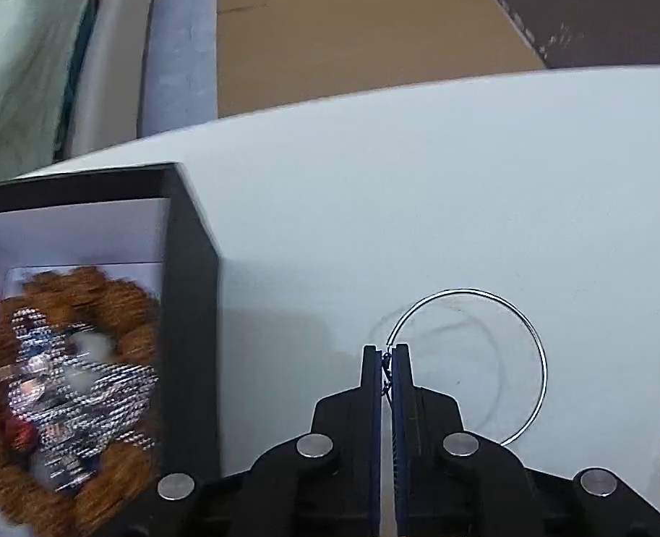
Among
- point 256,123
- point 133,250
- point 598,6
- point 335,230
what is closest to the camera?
point 133,250

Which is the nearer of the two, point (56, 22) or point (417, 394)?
point (417, 394)

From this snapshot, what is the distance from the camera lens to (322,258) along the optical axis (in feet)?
0.537

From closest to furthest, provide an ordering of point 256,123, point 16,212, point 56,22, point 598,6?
1. point 16,212
2. point 256,123
3. point 56,22
4. point 598,6

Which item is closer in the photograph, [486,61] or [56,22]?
[56,22]

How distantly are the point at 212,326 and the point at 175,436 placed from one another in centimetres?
5.3

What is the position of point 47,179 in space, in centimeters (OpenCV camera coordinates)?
(-8.6, -2.5, 11.3)

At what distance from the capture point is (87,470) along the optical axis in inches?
4.23

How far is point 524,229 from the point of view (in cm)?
16.7

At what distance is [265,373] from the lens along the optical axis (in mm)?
147

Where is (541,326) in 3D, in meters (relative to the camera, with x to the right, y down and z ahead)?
(0.078, 0.022, 0.151)

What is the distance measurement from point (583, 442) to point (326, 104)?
0.582ft

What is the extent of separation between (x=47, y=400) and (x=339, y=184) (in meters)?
0.133

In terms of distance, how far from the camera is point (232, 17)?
0.889m

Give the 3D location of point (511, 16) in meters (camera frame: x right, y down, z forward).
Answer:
(0.424, -0.608, 0.882)

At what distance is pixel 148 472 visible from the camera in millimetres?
107

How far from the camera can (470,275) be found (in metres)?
0.160

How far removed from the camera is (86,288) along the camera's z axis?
0.129 meters

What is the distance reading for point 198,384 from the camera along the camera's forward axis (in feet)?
0.396

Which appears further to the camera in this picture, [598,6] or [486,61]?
[486,61]

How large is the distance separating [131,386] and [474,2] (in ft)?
3.691

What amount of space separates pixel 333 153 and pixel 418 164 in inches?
1.41

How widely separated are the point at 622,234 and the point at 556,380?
0.075 metres
